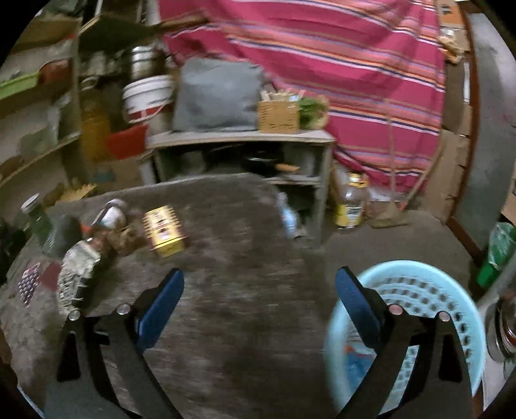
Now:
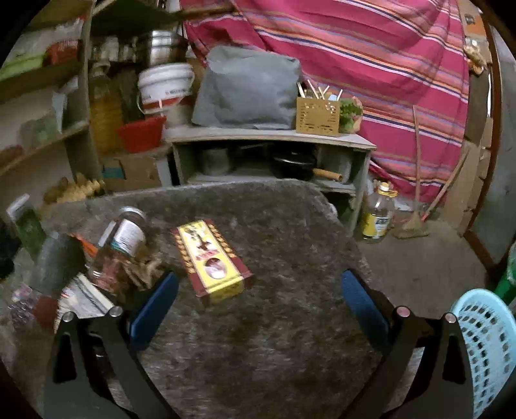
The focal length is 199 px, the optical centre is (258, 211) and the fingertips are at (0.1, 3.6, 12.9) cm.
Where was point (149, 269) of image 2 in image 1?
[122, 235]
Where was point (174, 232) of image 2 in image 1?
[144, 215]
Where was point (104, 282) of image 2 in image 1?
[94, 245]
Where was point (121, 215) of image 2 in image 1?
[107, 205]
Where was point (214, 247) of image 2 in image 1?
[168, 221]
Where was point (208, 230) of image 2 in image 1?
[168, 211]
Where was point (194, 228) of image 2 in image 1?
[159, 211]
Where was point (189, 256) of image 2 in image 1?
[149, 228]
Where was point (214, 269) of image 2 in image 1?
[164, 234]
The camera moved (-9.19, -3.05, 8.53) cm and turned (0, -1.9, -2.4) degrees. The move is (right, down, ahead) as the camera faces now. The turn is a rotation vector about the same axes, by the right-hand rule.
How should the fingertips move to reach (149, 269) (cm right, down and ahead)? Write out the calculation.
In image 1: (122, 235)
Lens distortion: too large to triangulate
Depth ~ 17.5 cm
Right of the camera ~ -11.2 cm
Down from the camera ~ 6.0 cm
Offset = (right, down, depth) - fingertips = (-11.2, 6.0, 17.5) - (0.1, 3.6, 12.9) = (-11.3, 2.4, 4.6) cm
Would closing now pinch that exact spot? no
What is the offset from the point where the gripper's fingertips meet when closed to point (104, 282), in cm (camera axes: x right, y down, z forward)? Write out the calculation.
In image 1: (94, 245)
Lens distortion: too large to triangulate
Depth ~ 14.8 cm
Right of the camera ~ -15.8 cm
Down from the camera ~ 7.3 cm
Offset = (right, down, depth) - fingertips = (-15.8, 7.3, 14.8) - (0.1, 3.6, 12.9) = (-15.9, 3.7, 1.9) cm
Would closing now pinch that exact spot? no
